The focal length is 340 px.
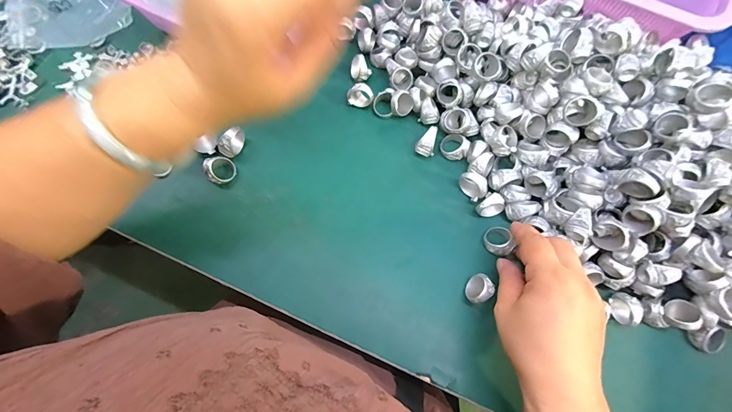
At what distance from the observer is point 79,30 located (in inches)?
14.96

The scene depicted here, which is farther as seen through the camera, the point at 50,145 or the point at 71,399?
the point at 50,145

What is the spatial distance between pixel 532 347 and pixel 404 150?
0.208 meters

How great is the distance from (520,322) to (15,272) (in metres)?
0.312

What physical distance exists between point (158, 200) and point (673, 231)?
44.8cm

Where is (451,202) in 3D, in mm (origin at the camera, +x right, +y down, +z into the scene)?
(84, -3, 335)

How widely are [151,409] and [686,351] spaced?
40.6cm

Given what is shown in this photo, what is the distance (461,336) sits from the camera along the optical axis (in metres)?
0.292

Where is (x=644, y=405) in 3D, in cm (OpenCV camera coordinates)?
(23.8, 17.0, 29.3)

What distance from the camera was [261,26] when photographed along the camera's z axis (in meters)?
0.159

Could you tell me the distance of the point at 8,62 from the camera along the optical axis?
0.347 metres

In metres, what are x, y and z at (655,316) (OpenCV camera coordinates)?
(0.246, 0.094, 0.291)

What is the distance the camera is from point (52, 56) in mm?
355

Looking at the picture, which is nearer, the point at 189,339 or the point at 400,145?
the point at 189,339

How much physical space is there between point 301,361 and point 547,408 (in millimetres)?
156

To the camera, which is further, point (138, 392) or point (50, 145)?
point (50, 145)

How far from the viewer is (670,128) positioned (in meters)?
0.292

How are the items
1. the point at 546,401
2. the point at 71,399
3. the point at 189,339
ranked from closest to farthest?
the point at 71,399 < the point at 189,339 < the point at 546,401

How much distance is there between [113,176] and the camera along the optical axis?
0.219 meters

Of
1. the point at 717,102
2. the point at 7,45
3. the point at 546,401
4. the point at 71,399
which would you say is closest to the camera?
the point at 71,399

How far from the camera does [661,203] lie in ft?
0.885

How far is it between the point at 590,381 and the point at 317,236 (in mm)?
231

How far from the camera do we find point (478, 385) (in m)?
0.279
